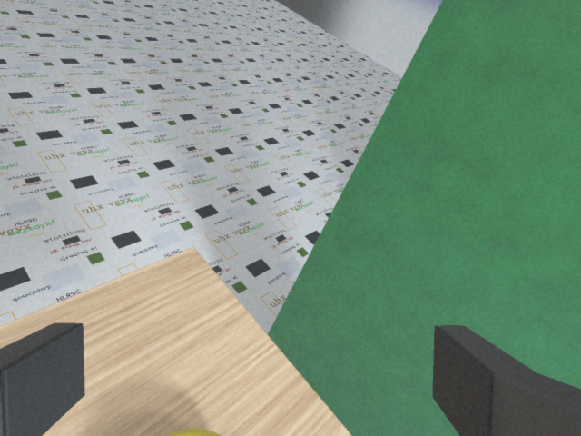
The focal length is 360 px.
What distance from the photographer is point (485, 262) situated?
1.852ft

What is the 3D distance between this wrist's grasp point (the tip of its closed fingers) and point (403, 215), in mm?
572

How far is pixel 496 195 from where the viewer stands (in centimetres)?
52.4

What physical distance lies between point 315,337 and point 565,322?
550 mm

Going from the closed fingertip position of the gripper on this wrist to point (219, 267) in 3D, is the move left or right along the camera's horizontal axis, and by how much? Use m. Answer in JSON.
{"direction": "left", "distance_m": 0.284}

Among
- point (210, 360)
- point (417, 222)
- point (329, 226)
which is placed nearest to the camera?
point (210, 360)

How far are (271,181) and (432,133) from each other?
1.502 m

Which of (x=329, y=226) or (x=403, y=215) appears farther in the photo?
(x=329, y=226)

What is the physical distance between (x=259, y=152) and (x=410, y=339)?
168.6cm

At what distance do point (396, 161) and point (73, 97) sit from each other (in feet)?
6.784

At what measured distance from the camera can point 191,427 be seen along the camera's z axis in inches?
12.00

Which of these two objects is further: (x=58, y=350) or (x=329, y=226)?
(x=329, y=226)

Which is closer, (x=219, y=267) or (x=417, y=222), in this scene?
(x=417, y=222)

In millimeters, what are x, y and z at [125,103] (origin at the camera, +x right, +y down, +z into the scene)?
(-991, -690, 2138)

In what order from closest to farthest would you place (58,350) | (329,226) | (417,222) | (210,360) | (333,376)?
(58,350) < (210,360) < (417,222) < (329,226) < (333,376)

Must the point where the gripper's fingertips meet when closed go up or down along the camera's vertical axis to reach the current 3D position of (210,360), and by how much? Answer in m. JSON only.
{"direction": "down", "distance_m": 0.096}

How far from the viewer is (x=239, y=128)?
2338 mm

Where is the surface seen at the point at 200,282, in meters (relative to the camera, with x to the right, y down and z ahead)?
(-0.105, 0.075, 0.413)

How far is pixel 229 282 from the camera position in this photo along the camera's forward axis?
4.682ft

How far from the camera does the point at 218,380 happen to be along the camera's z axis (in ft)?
1.116

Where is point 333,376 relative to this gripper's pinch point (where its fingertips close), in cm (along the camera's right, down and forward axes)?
(12.1, 36.5, 80.8)

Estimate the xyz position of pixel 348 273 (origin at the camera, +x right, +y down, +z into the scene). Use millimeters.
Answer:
(126, 122, 775)

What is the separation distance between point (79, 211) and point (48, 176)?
0.819 ft

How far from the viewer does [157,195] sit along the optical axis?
65.21 inches

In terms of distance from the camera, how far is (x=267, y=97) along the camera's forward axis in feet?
9.274

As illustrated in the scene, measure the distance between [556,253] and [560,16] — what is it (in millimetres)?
301

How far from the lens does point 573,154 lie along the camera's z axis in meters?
0.449
